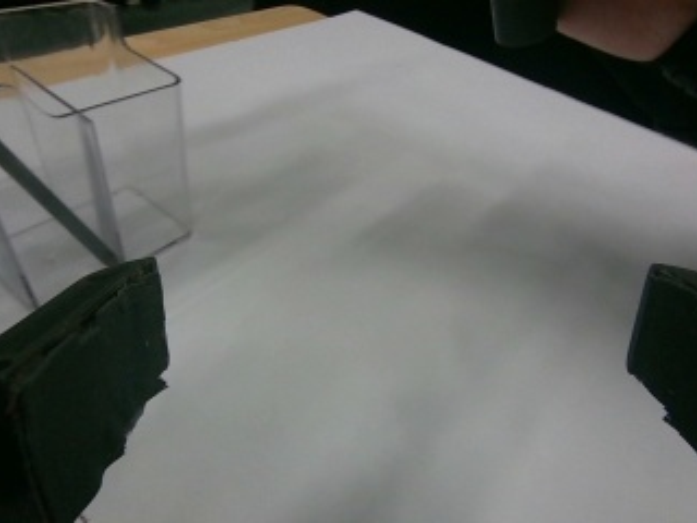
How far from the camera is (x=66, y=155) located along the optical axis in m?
0.177

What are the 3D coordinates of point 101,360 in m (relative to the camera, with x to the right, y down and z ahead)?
(-0.035, 0.014, 0.068)

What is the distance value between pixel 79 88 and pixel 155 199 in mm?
63

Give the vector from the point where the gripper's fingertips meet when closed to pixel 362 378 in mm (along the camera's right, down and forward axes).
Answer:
(-4, 44, 97)

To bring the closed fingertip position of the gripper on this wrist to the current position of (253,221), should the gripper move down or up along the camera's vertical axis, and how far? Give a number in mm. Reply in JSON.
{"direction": "up", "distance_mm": 31}

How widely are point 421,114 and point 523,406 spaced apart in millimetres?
273

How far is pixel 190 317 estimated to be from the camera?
0.717 ft

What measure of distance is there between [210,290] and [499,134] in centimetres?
28.8

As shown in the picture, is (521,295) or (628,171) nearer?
(521,295)

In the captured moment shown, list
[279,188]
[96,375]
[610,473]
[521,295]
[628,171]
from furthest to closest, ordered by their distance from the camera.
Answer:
[628,171]
[279,188]
[521,295]
[610,473]
[96,375]

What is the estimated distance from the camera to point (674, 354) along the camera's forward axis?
0.069 m

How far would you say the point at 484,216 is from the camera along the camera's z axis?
313 mm

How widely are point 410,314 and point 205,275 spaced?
4.14 inches

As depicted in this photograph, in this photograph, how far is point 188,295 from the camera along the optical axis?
0.227 meters

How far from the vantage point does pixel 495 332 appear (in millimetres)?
242

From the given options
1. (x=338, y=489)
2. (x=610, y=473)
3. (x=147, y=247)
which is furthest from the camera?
(x=147, y=247)

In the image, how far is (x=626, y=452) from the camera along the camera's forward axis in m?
0.204

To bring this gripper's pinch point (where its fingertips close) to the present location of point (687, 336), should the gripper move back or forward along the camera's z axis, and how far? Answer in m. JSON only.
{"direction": "back", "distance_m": 0.047}

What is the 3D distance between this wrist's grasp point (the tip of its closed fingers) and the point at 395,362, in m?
0.113

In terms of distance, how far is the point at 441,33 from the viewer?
0.594 meters

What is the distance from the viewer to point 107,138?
187mm

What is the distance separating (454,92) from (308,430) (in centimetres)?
36.5

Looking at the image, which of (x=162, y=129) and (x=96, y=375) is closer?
(x=96, y=375)

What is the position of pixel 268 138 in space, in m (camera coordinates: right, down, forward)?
(-0.057, -0.088, 0.339)

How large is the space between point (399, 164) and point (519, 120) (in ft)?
0.514

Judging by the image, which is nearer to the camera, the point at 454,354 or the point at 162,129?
the point at 162,129

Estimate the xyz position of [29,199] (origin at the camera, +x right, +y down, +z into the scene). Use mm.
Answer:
(-118, -23, 175)
